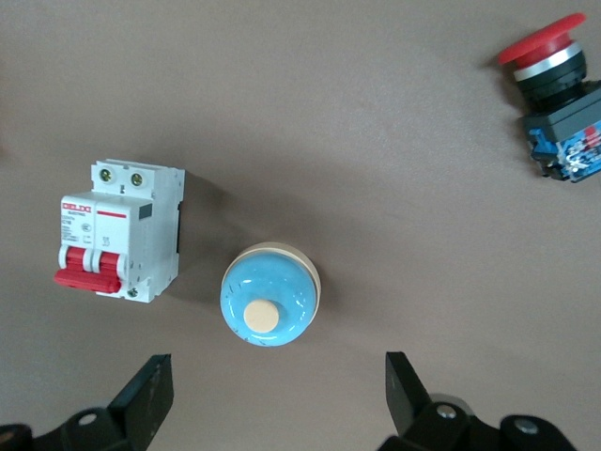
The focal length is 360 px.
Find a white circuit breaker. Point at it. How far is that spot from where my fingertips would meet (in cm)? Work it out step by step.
Where the fingertips would meet: pixel (278, 359), depth ≈ 16.4 cm
White circuit breaker: pixel (119, 227), depth ≈ 17.4 cm
Ahead = object depth - fingertip depth = 17.4 - 16.4 = 1.0 cm
Right of the fingertips ≈ -7.7 cm
Down from the fingertips ≈ -5.9 cm
Distance = √(ahead² + right² + down²) = √(1.0² + (-7.7)² + (-5.9)²) = 9.8 cm
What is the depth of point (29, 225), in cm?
24.7
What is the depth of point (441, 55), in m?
0.205
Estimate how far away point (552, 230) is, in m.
0.220
